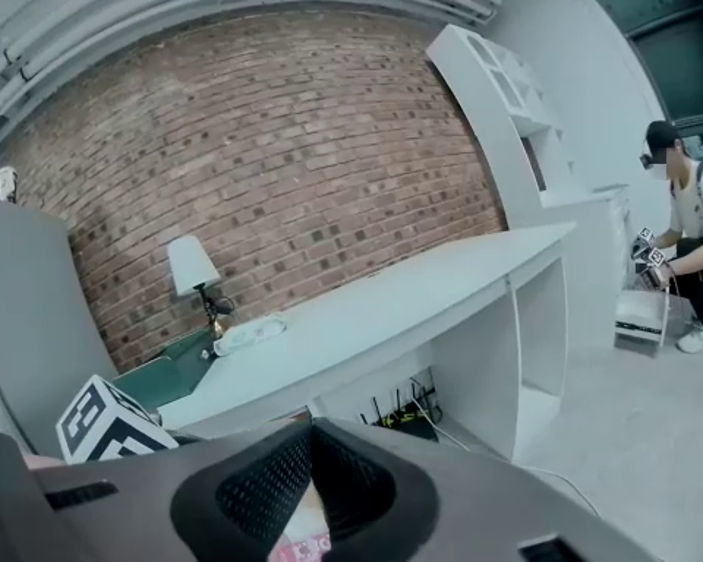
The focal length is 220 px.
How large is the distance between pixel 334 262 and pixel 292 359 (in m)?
0.666

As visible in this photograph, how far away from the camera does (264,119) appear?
2.840 feet

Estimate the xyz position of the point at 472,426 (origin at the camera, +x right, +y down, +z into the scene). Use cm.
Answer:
(57.0, 62.8, 84.0)

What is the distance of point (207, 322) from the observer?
0.771 m

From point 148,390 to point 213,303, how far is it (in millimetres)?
481

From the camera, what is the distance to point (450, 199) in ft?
4.090

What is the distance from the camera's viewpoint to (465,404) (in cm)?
85.5

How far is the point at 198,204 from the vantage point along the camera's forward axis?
0.760m

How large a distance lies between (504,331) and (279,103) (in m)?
1.296

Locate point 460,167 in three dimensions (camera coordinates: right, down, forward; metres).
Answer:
(0.695, -0.705, 1.295)

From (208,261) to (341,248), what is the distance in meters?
0.561

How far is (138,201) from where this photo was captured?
65.6cm

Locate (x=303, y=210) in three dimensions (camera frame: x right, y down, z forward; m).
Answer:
(-0.199, -0.313, 0.930)

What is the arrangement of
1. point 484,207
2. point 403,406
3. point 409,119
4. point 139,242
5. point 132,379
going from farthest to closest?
point 484,207 > point 409,119 > point 403,406 > point 139,242 > point 132,379

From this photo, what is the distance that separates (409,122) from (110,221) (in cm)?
161.4

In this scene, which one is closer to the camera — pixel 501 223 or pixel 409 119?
pixel 409 119

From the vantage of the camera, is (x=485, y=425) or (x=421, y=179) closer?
(x=485, y=425)

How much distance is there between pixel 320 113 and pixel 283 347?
1118 millimetres

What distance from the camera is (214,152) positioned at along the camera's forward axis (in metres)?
0.783

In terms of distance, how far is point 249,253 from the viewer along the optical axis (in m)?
0.842

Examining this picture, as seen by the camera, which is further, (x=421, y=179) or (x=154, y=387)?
(x=421, y=179)

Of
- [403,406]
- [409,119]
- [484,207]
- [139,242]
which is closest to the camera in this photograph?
[139,242]

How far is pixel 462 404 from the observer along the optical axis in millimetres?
875
